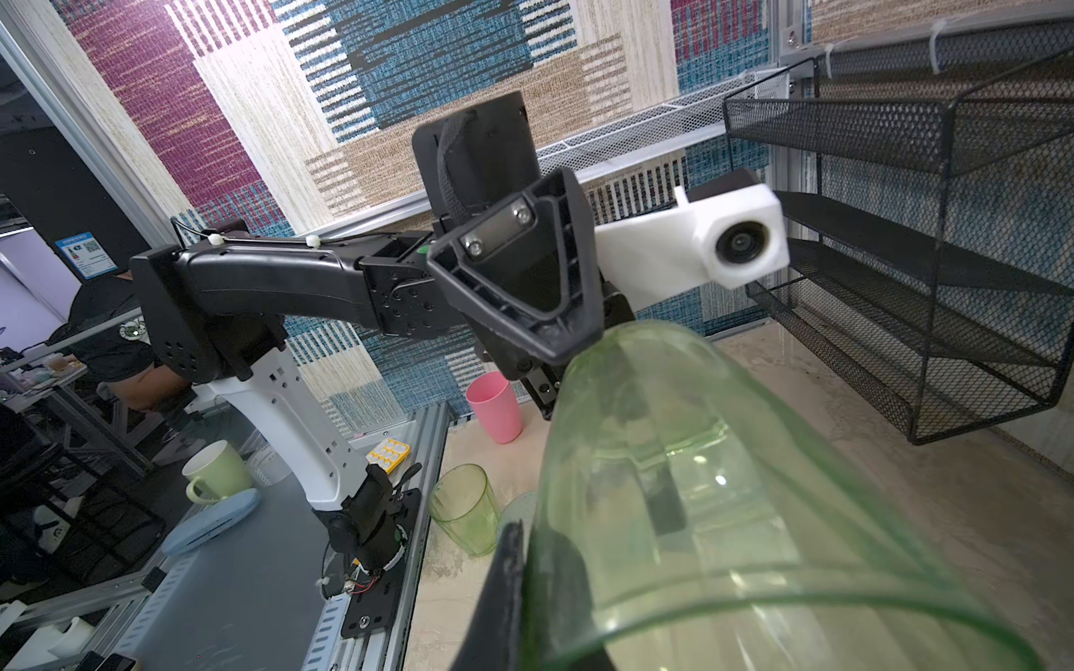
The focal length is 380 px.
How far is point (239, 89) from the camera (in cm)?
55.9
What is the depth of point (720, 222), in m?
0.171
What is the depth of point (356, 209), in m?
0.647
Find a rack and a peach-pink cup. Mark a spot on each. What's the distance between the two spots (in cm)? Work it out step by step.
Rack: at (952, 166), depth ≈ 25.3 cm
Peach-pink cup: at (490, 395), depth ≈ 68.2 cm
Gap in the image plane ≈ 41.4 cm
Depth gap = 68.2 - 25.3 = 42.9 cm
Total distance = √(gap in the image plane² + depth gap²) = √(41.4² + 42.9²) = 59.6 cm
